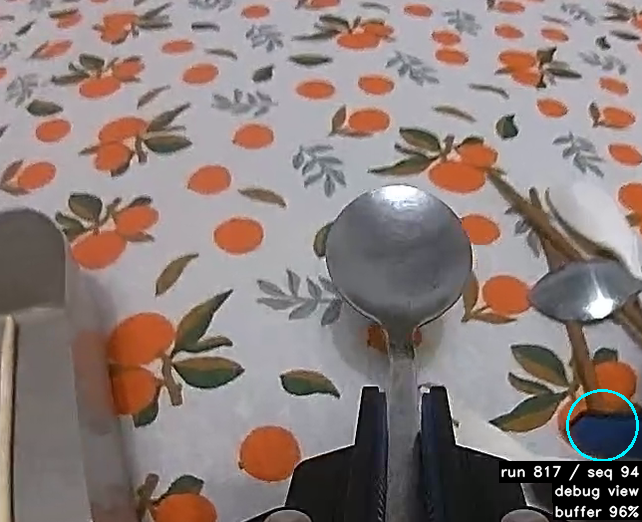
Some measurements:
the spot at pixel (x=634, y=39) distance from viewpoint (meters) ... 0.406
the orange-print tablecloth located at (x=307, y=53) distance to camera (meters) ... 0.370
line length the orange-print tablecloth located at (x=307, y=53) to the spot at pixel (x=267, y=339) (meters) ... 0.211
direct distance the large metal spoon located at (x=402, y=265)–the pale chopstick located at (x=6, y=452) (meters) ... 0.156
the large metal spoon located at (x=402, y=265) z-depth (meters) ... 0.170
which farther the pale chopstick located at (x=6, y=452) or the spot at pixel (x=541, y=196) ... spot at pixel (x=541, y=196)
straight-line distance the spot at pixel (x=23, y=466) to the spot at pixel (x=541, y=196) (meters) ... 0.258
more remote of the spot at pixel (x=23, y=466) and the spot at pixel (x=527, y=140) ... spot at pixel (x=527, y=140)
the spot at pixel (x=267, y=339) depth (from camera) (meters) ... 0.233
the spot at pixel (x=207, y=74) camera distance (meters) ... 0.355
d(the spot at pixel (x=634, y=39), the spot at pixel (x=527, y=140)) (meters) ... 0.190
